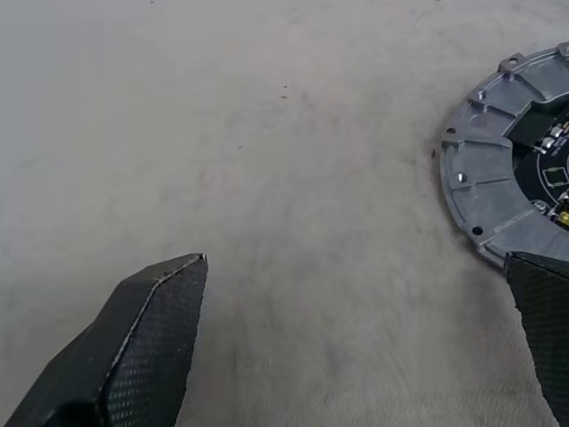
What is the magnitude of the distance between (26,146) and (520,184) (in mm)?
137

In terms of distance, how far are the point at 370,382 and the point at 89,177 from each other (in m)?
0.091

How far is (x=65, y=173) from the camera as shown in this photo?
0.125 m

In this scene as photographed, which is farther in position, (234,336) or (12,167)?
(12,167)

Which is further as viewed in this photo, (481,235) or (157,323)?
(481,235)

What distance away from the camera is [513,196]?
0.106m

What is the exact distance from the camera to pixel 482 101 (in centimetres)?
12.2

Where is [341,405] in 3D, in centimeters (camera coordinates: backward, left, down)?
(-8.4, -1.1, 3.7)

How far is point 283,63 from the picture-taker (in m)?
0.147

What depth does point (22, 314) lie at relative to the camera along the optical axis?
97 mm

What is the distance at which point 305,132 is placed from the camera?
0.129 metres

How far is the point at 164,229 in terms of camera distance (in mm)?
111

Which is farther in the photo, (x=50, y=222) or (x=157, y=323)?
(x=50, y=222)

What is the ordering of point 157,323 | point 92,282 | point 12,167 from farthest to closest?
point 12,167, point 92,282, point 157,323

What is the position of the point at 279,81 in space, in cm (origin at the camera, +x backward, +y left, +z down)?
(-14.2, 0.1, -4.2)

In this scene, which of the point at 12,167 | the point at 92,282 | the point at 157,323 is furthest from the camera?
the point at 12,167

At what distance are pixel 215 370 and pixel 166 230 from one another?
0.040 meters

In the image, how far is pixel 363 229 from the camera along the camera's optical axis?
0.108 m

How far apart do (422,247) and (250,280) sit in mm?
42

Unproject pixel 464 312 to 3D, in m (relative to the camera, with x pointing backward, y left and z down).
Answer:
(-0.093, -0.039, 0.021)

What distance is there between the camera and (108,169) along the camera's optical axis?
124 mm

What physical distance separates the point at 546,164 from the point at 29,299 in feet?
0.424
